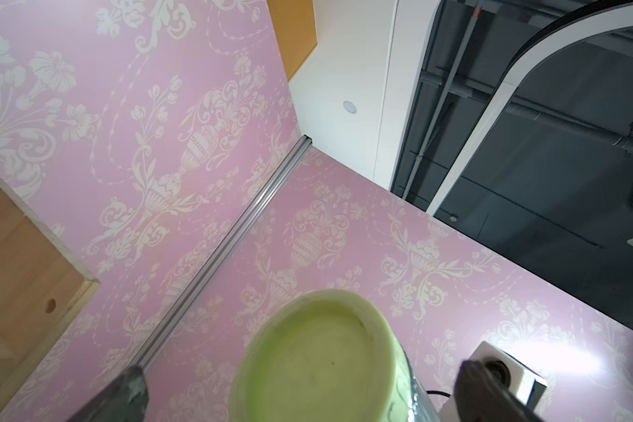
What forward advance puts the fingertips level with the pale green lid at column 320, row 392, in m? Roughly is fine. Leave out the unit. 0.02
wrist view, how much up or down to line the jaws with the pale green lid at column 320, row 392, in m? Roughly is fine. 0.04 down
